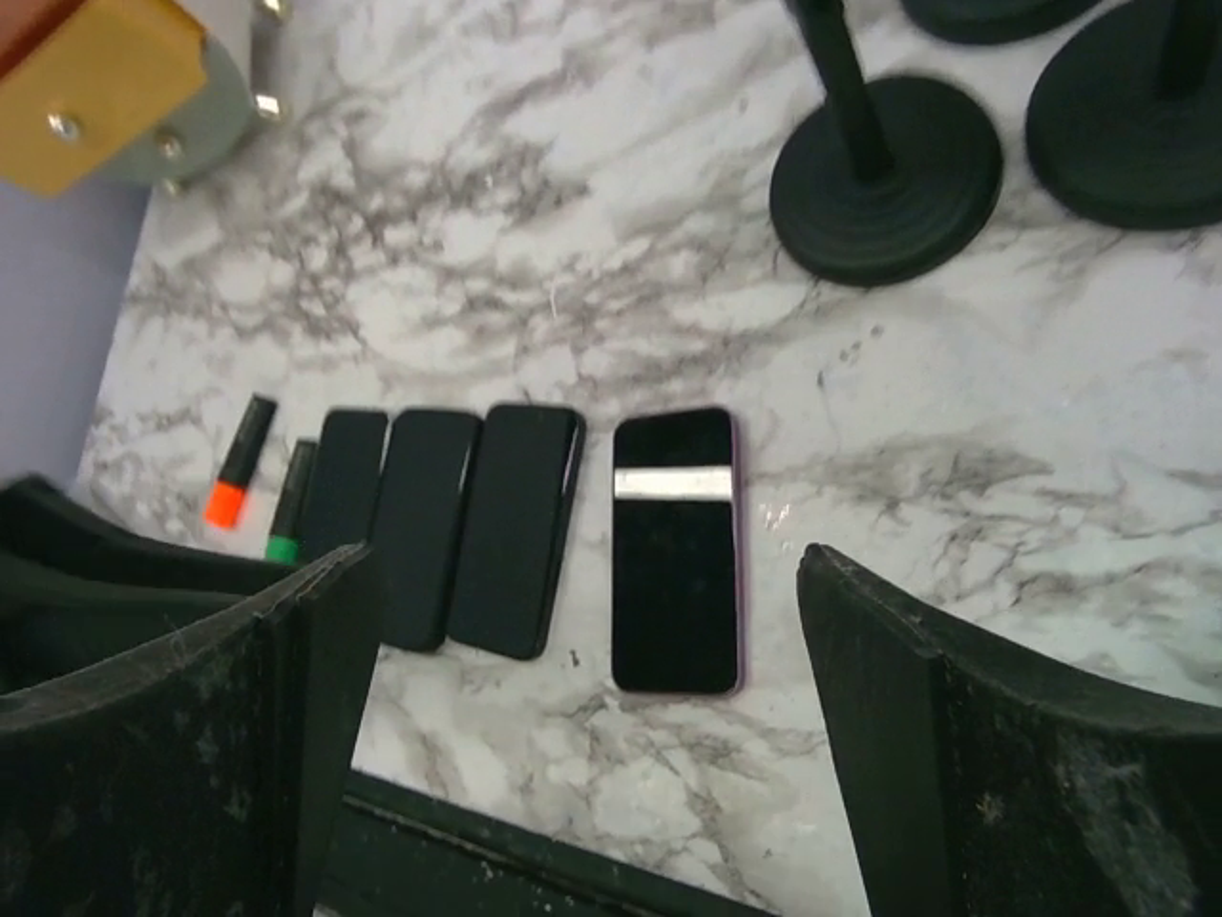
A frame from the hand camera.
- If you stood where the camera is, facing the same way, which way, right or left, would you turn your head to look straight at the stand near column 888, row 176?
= right
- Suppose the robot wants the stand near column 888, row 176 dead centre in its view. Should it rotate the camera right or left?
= right
